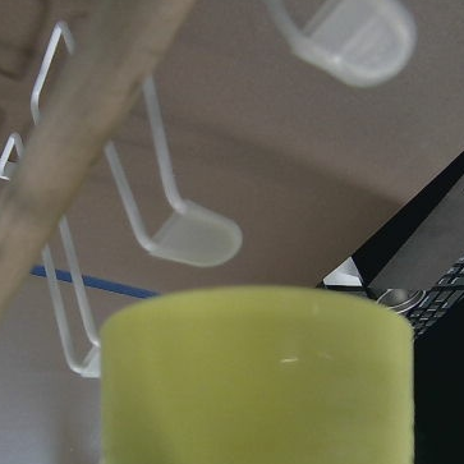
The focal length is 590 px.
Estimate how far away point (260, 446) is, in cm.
9.8
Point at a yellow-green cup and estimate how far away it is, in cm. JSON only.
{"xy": [257, 442], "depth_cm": 9.8}
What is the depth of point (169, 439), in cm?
10.3
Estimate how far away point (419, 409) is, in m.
0.53
